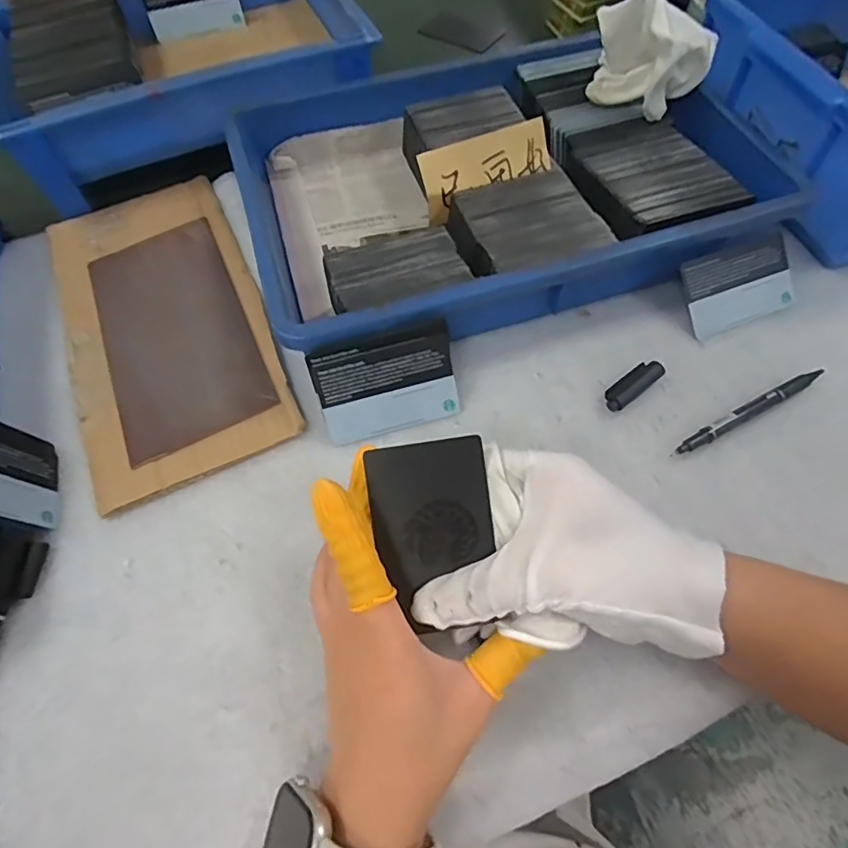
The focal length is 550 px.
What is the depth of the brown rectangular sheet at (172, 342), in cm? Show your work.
Edges: (128, 247), (206, 437)
Actual span parallel to the image plane ≈ 15.0 cm
Span in the image = √((206 - 128)² + (437 - 247)²) = 205 px
Depth = focal length × actual span / span in the image = 550 × 15.0 / 205 = 40.2 cm
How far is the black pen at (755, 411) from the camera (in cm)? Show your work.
Edges: (674, 453), (824, 369)
Actual span parallel to the image plane ≈ 11.0 cm
Span in the image = √((824 - 674)² + (453 - 369)²) = 172 px
Depth = focal length × actual span / span in the image = 550 × 11.0 / 172 = 35.2 cm
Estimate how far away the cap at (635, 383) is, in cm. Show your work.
Edges: (607, 407), (660, 363)
Actual span parallel to the image plane ≈ 4.5 cm
Span in the image = √((660 - 607)² + (407 - 363)²) = 69 px
Depth = focal length × actual span / span in the image = 550 × 4.5 / 69 = 35.9 cm
